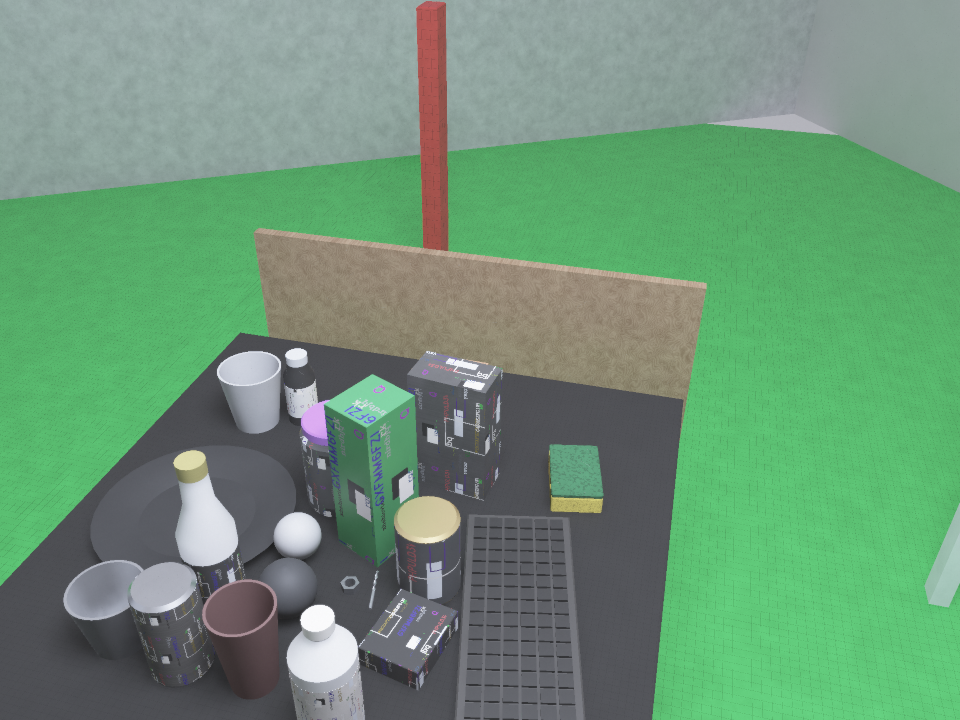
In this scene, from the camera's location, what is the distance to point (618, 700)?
882 mm

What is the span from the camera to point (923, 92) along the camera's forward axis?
433.7cm

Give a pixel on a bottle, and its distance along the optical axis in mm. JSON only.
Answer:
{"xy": [205, 528], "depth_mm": 861}

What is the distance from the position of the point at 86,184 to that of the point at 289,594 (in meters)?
3.793

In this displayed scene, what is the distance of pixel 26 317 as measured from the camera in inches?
123.57

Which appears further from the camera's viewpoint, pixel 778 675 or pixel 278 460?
pixel 778 675

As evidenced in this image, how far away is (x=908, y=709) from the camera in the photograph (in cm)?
181.4

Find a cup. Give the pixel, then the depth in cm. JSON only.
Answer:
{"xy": [250, 649], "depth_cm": 82.7}

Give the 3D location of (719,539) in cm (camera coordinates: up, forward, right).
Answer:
(-46.8, 222.7, 62.4)

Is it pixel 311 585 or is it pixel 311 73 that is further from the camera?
pixel 311 73

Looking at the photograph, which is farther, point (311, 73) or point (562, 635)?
point (311, 73)

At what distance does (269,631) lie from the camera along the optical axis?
2.737 ft

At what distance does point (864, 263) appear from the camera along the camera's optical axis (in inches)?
140.64

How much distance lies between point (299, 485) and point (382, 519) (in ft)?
0.656

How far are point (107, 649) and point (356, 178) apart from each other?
11.922 ft

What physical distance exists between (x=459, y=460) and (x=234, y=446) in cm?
32.8

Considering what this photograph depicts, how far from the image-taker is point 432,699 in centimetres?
88.1

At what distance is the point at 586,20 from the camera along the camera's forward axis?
4530 mm

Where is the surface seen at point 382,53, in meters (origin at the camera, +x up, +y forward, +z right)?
(1.532, 4.271, -0.487)
